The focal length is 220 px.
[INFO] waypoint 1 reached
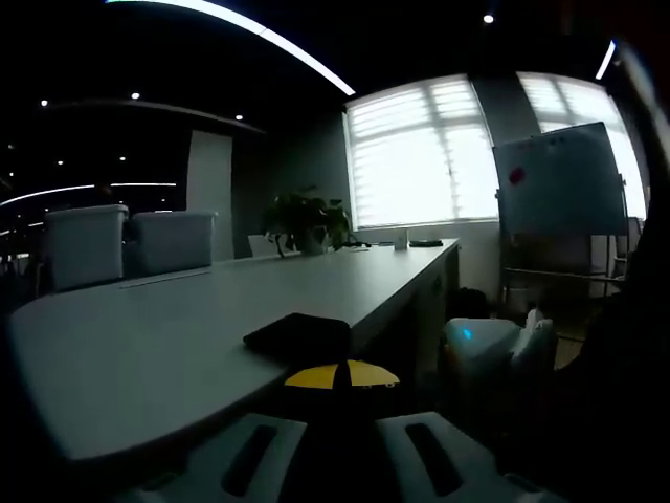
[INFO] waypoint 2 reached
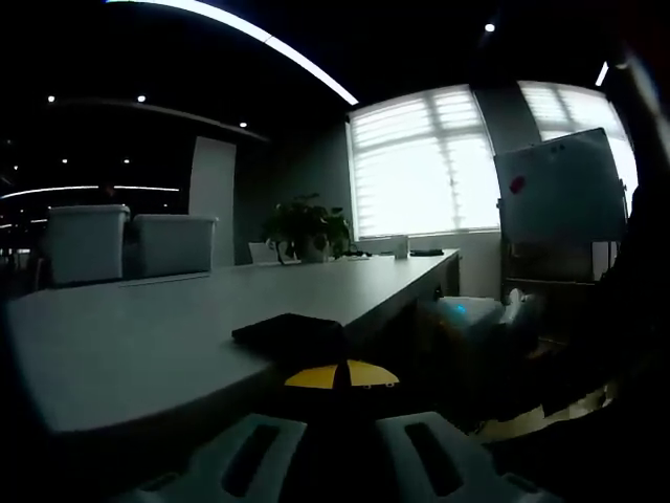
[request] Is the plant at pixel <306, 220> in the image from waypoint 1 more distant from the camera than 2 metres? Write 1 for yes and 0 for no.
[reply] 0
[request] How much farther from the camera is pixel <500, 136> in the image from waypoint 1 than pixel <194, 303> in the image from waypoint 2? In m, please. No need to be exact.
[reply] 1.4 metres
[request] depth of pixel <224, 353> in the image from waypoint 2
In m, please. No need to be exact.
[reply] 0.1 metres
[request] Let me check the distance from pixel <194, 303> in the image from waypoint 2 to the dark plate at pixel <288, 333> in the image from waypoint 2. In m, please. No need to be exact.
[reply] 0.2 metres
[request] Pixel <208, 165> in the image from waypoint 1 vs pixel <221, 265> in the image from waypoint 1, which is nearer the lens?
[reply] pixel <221, 265> in the image from waypoint 1
